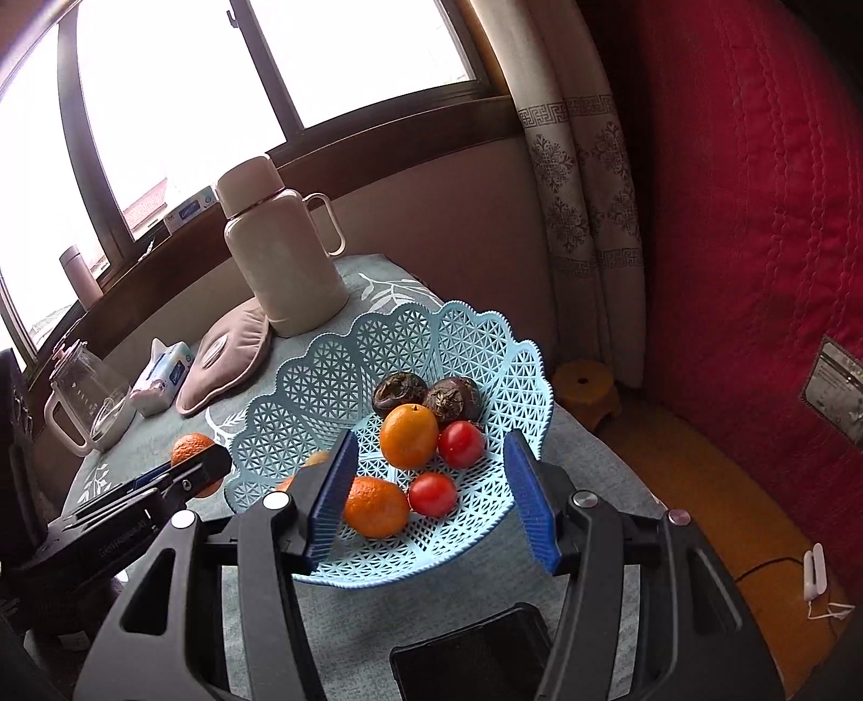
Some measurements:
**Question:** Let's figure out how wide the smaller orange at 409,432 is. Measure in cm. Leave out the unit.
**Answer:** 3.6

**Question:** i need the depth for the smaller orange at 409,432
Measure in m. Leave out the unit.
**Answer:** 0.193

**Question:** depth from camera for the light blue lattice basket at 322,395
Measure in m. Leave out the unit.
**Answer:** 0.269

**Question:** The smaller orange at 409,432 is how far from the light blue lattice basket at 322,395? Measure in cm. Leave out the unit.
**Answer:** 11.0

